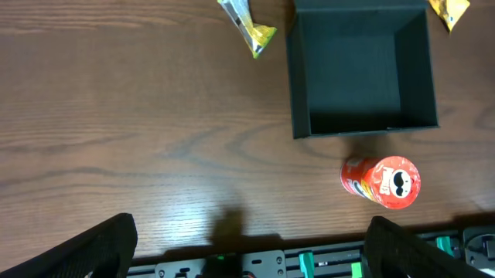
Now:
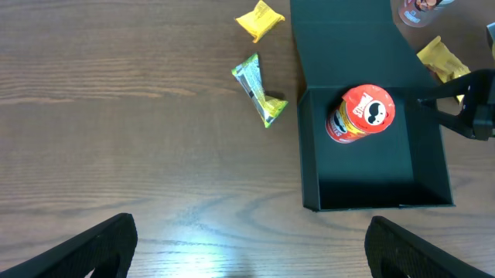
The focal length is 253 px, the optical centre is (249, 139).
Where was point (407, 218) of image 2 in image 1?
[394, 147]
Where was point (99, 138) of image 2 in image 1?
[77, 72]
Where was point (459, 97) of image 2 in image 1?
[449, 26]
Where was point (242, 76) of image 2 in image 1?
[228, 2]
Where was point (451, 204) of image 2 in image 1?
[436, 125]
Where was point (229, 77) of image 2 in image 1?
[214, 5]
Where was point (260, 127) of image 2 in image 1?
[248, 57]
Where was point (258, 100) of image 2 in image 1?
[246, 26]
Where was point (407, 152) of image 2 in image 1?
[396, 82]
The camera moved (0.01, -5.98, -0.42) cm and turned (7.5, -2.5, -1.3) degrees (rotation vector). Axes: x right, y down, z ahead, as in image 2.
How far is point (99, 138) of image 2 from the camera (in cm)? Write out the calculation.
Same point in image 1: (77, 72)
Lens distortion: small
Corrected for the turn = (77, 72) rotated by (-7.5, 2.5, 1.3) degrees = (98, 104)
Shift in y = 104 - 138 = -34 px
Pixels from centre = 104 - 139 = -35 px
Depth = (focal length × move down - pixels from centre × move ahead) / shift = (253 × (-5.98) - (-35) × (-0.42)) / (-34) = (-1512.94 - 14.7) / (-34) = -1527.64 / (-34) = 44.9 cm
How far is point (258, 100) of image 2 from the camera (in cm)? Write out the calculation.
Same point in image 1: (246, 26)
Lens distortion: small
Corrected for the turn = (246, 26) rotated by (-7.5, 2.5, 1.3) degrees = (259, 64)
Shift in y = 64 - 100 = -36 px
Pixels from centre = 64 - 139 = -75 px
Depth = (focal length × move down - pixels from centre × move ahead) / shift = (253 × (-5.98) - (-75) × (-0.42)) / (-36) = (-1512.94 - 31.5) / (-36) = -1544.44 / (-36) = 42.9 cm
